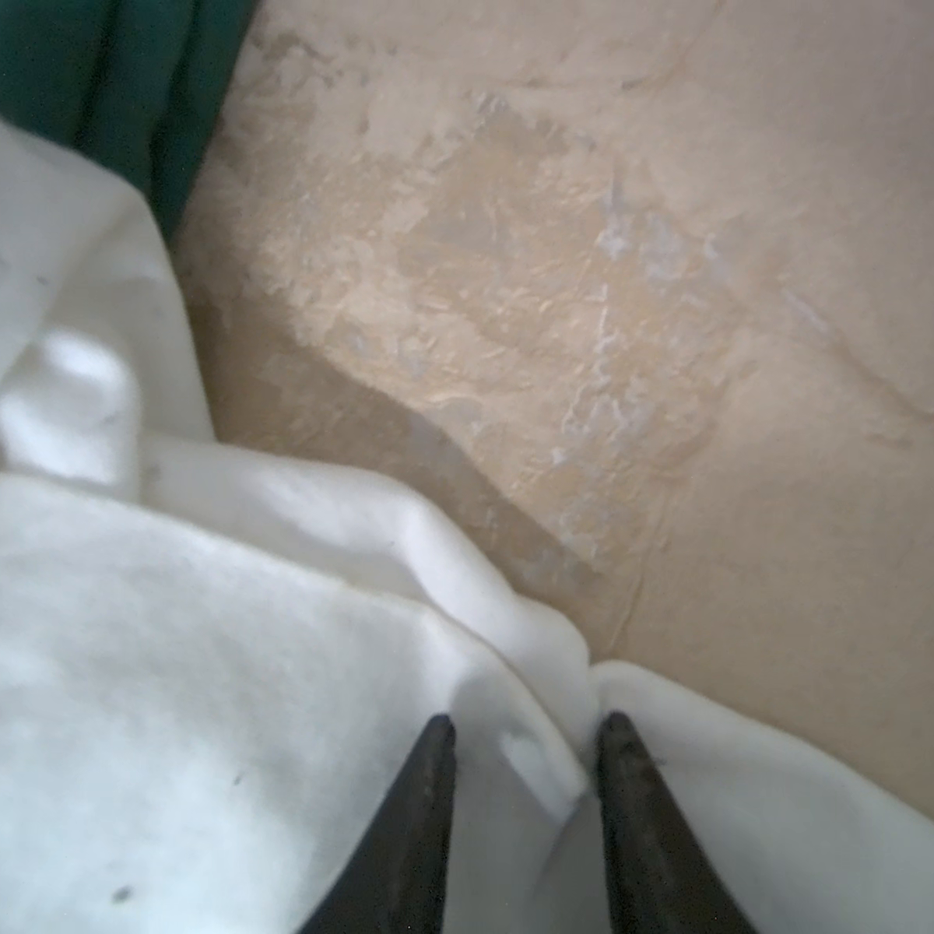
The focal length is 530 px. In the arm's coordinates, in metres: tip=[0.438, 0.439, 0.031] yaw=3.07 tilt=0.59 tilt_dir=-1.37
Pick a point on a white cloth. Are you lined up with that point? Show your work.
White cloth: at (134, 640)
Going straight down, the gripper lands at: (522, 762)
Offset right in the picture ≈ -0.056 m
Offset up in the picture ≈ 0.024 m
Picture right, in the arm's axes = (cos(yaw), sin(yaw)) = (cos(3.07), sin(3.07)) = (-0.997, 0.072)
Picture up, in the arm's axes = (-sin(yaw), cos(yaw)) = (-0.072, -0.997)
Move = offset right × picture right + offset up × picture up = -0.056 × (-0.997, 0.072) + 0.024 × (-0.072, -0.997) = (0.054, -0.028) m
Target = tip + move = (0.438, 0.439) + (0.054, -0.028) = (0.492, 0.411) m
Length of the move = √(0.054² + (-0.028)²) = 0.061 m
Lined up (within 0.02 m)? 0.061 ≥ 0.02, so no
